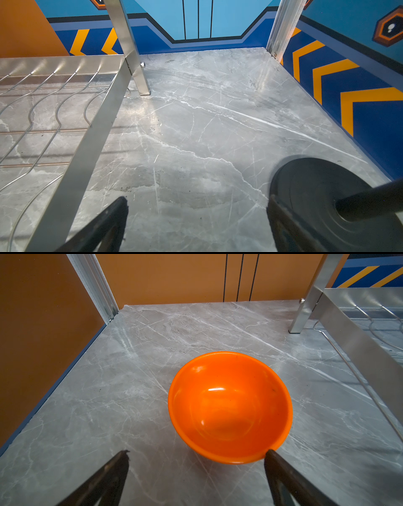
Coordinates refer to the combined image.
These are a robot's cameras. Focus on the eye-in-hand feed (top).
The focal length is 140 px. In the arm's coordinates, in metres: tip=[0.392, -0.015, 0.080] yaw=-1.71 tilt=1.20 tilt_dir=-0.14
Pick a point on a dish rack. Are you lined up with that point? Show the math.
Dish rack: at (87, 142)
Going straight down, the gripper lands at: (198, 223)
Error right in the image ≈ -0.108 m
Error up in the image ≈ 0.053 m
Image right, in the arm's axes = (cos(yaw), sin(yaw)) = (cos(-1.71), sin(-1.71)) = (-0.139, -0.990)
Image up, in the arm's axes = (-sin(yaw), cos(yaw)) = (0.990, -0.139)
Move = error right × image right + error up × image up = -0.108 × (-0.139, -0.990) + 0.053 × (0.990, -0.139) = (0.067, 0.100) m
Goal = tip + move = (0.392, -0.015) + (0.067, 0.100) = (0.459, 0.085) m
Distance to move = √(0.067² + 0.100²) = 0.120 m
Lined up (within 0.02 m)? 0.120 ≥ 0.02, so no
